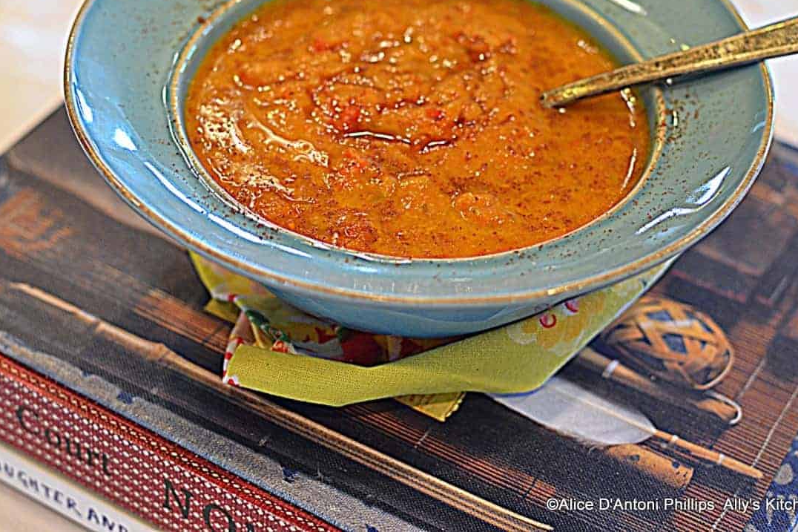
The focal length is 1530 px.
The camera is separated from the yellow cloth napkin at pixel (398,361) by 0.525 metres.
